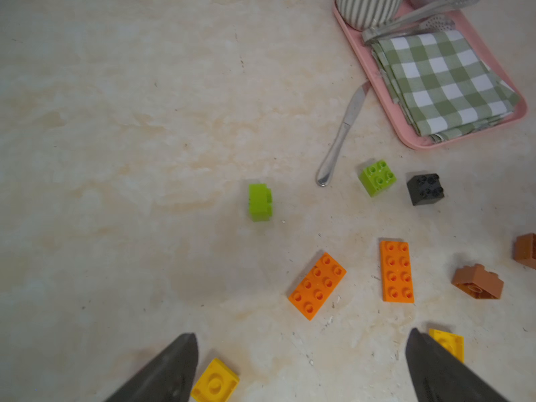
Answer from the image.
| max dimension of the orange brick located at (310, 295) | 0.062 metres |
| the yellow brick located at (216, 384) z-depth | 0.204 metres |
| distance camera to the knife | 0.288 metres |
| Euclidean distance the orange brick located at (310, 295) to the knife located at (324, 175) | 0.138 metres |
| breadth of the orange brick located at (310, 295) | 0.031 metres |
